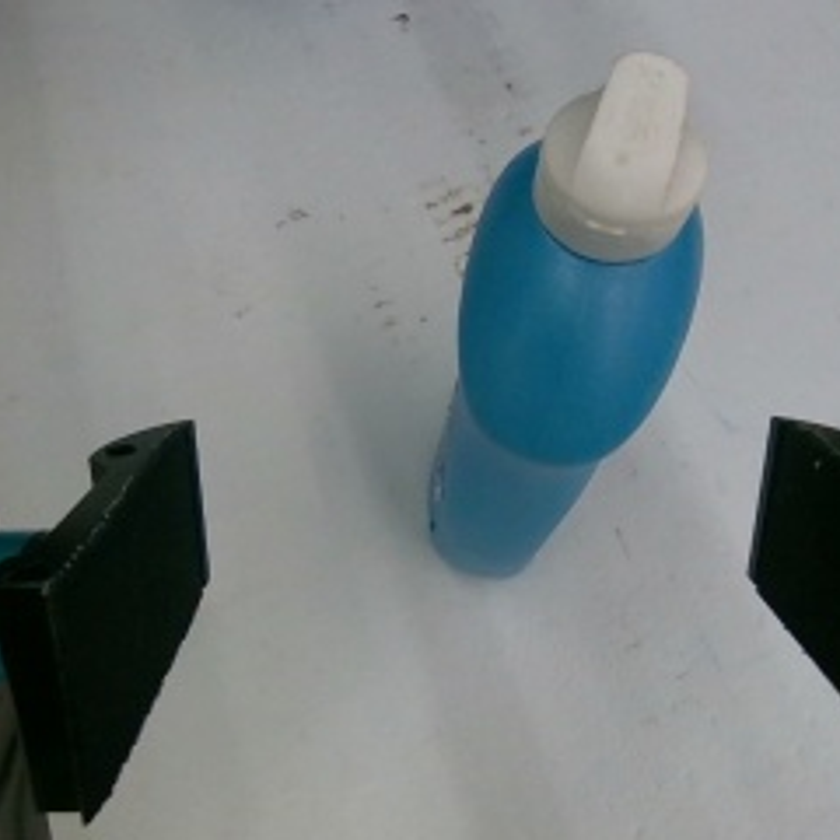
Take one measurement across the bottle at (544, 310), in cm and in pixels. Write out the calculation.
Actual size ≈ 4.8 cm
Edge pixels: (462, 297), (683, 334)
Apparent size = √((683 − 462)² + (334 − 297)²) = 224 px
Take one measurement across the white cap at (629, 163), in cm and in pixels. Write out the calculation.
Actual size ≈ 3.1 cm
Edge pixels: (571, 105), (685, 219)
Apparent size = √((685 − 571)² + (219 − 105)²) = 161 px
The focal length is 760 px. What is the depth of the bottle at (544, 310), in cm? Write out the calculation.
Distance = focal length × actual size ÷ apparent size = 760 × 4.8 ÷ 224 = 16.3 cm
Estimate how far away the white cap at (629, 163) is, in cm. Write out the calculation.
Distance = focal length × actual size ÷ apparent size = 760 × 3.1 ÷ 161 = 14.6 cm
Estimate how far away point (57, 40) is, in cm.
41.1
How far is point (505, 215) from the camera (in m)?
0.16
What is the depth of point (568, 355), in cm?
15.6
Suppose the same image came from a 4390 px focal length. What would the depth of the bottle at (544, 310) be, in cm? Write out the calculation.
Distance = focal length × actual size ÷ apparent size = 4390 × 4.8 ÷ 224 = 94.1 cm
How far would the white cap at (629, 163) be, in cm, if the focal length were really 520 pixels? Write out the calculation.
Distance = focal length × actual size ÷ apparent size = 520 × 3.1 ÷ 161 = 10.0 cm
